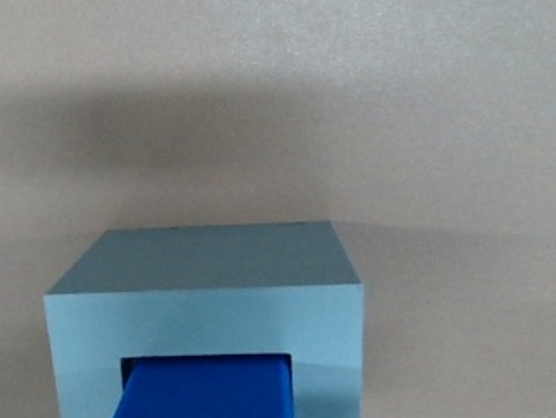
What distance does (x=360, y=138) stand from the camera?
25.3 cm

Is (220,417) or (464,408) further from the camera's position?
(464,408)

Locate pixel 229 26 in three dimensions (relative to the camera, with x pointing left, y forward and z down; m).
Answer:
(0.018, 0.243, -0.066)

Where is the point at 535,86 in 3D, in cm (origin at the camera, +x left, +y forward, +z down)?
(-9.4, 25.2, -4.5)

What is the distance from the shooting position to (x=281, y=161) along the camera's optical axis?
9.99 inches

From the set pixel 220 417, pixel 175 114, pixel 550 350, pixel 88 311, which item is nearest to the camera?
pixel 220 417

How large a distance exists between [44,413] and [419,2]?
0.739 ft

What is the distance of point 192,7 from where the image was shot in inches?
9.50

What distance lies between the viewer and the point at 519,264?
266 millimetres

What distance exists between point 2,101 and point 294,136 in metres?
0.112

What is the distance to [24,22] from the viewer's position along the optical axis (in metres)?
0.240

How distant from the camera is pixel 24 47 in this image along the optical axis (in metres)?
0.241

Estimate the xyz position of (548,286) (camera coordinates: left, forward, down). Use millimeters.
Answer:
(-109, 268, 32)

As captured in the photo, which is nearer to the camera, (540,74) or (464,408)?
(540,74)

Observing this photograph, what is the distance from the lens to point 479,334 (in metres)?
0.271

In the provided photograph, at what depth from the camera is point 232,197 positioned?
25.6cm

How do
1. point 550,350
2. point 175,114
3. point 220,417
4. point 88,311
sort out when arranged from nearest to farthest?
point 220,417
point 88,311
point 175,114
point 550,350

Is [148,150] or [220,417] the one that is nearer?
[220,417]

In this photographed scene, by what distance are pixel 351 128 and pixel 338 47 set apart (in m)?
0.030

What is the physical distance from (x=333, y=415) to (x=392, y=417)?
96 millimetres

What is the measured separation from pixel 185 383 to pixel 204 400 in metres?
0.012

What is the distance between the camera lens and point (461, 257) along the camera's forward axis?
26.4 cm

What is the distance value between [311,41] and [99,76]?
79 millimetres
